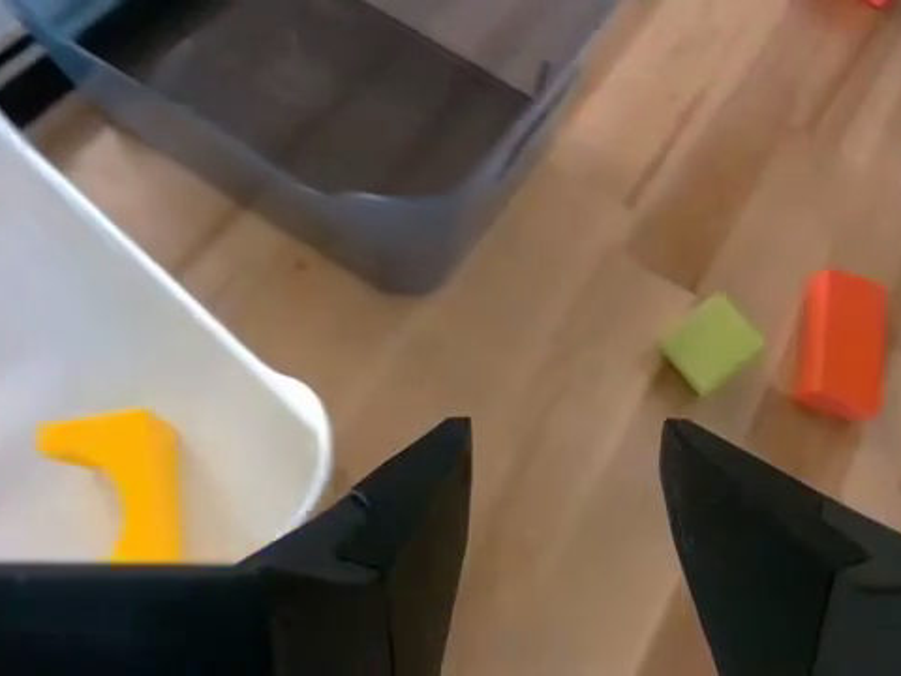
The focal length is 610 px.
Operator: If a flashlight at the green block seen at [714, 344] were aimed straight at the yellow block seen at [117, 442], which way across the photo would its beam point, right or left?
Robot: left
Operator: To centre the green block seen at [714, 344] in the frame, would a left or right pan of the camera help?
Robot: right
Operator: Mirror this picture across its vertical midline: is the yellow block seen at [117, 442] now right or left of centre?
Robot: right
